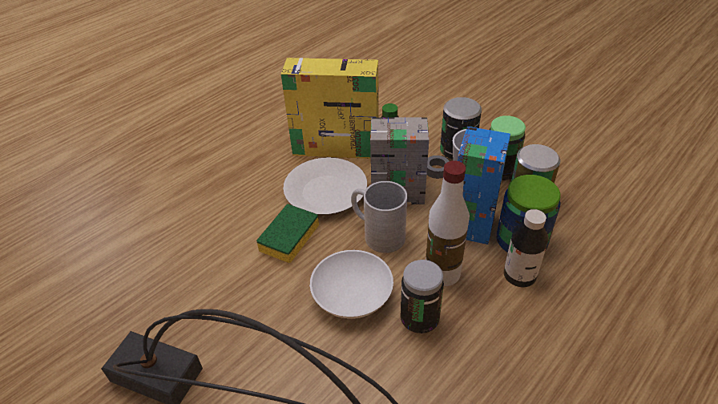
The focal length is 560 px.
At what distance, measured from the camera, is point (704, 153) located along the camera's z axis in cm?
114.1

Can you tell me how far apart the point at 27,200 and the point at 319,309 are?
0.647 meters

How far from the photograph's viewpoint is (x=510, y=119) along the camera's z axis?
1.054 meters

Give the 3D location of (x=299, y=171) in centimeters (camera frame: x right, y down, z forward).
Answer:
(-11.9, -6.0, 111.1)

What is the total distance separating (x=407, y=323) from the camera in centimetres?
84.8

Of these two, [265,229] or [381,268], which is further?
[265,229]

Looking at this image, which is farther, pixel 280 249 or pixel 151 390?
pixel 280 249

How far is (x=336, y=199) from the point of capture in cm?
106.9

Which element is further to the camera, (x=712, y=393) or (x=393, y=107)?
(x=393, y=107)

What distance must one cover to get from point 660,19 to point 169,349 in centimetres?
152.2

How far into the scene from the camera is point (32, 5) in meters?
1.749

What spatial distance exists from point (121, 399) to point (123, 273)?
238 mm

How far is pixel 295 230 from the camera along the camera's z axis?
3.218 ft

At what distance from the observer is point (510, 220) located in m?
0.915

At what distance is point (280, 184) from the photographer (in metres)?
1.112

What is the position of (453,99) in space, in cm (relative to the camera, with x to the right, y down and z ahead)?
(18.7, -20.3, 111.3)

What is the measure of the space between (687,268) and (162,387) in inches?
33.27

